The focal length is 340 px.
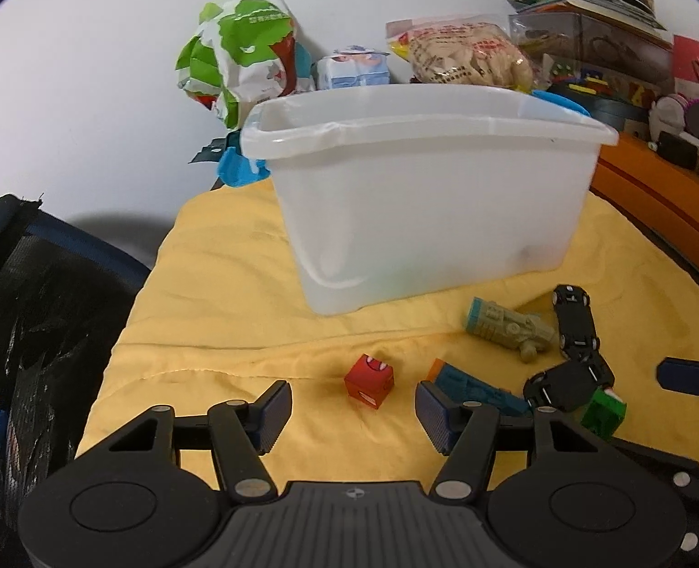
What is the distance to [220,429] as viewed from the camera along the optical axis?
0.083m

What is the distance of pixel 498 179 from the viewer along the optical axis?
20.3 cm

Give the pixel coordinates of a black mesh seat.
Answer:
[42,315]

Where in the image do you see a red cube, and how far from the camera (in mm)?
(369, 381), 185 mm

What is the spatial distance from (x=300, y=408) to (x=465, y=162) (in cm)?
17.8

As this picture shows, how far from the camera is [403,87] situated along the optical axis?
0.308m

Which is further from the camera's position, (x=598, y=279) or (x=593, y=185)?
(x=593, y=185)

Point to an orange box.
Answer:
(658, 197)

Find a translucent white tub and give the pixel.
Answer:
[421,205]

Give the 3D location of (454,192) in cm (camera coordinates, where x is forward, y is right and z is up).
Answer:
(20.4, 6.6, 5.9)

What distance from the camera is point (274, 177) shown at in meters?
0.188

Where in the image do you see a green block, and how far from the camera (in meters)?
(602, 410), 0.128 meters

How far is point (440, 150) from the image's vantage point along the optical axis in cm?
18.2

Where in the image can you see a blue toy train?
(475, 388)

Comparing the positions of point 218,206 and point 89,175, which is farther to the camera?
point 89,175

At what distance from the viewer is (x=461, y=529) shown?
0.044 meters

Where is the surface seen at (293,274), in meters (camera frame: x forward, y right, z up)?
(0.296, -0.049, 0.008)

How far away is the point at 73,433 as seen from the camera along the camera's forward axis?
331 millimetres

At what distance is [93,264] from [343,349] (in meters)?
0.607

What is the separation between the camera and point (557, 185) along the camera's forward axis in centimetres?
21.6

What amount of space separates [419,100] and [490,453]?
0.343 meters

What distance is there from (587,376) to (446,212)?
14.0cm

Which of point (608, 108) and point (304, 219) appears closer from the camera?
point (304, 219)
